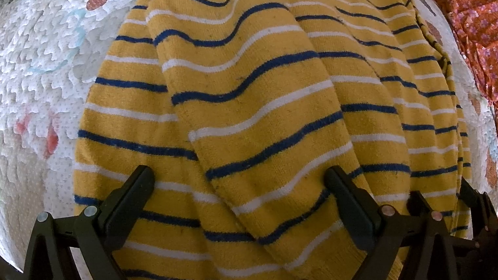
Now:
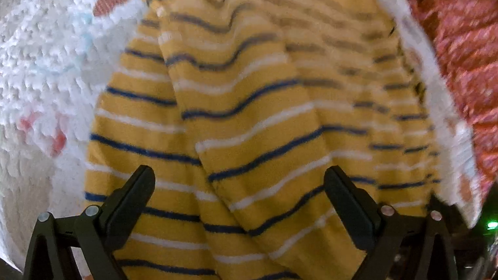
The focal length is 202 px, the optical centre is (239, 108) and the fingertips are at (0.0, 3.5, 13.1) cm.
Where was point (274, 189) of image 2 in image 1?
[287, 186]
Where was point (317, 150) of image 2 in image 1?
[336, 136]
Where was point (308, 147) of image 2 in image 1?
[326, 133]
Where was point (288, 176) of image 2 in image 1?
[303, 170]
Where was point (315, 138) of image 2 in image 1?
[334, 122]
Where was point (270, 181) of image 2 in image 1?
[282, 177]
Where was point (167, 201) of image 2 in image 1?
[164, 203]
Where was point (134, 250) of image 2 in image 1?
[132, 259]
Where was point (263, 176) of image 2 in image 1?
[273, 171]
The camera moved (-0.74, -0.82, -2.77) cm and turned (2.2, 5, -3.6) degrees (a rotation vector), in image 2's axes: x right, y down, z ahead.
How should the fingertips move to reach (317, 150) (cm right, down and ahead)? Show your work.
Match in image 1: (336, 136)
Lens distortion: small
Without the rotation = (336, 136) rotated by (-2.2, -5, 3.6) degrees = (314, 148)
Shift in x = 314 − 317 = -3 px, too small to triangulate
Depth by eye ≈ 13.0 cm
Right of the camera ≈ 5.3 cm
Down from the camera ≈ 2.9 cm
From the fingertips = (right, down, depth) − fingertips = (5.3, 2.9, 13.0) − (0.0, 3.5, 13.1) = (5.3, -0.6, -0.1) cm
Between the fingers? no
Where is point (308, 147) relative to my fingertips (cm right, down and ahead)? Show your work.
Match in image 1: (326, 133)
Lens distortion: small
Without the rotation = (326, 133) rotated by (-2.2, -5, 3.6) degrees = (304, 145)
Shift in x = 304 − 308 = -4 px, too small to triangulate
Depth by eye ≈ 13.0 cm
Right of the camera ≈ 4.7 cm
Down from the camera ≈ 2.6 cm
From the fingertips = (right, down, depth) − fingertips = (4.7, 2.6, 13.0) − (0.0, 3.5, 13.1) = (4.7, -0.9, -0.1) cm
Between the fingers? maybe
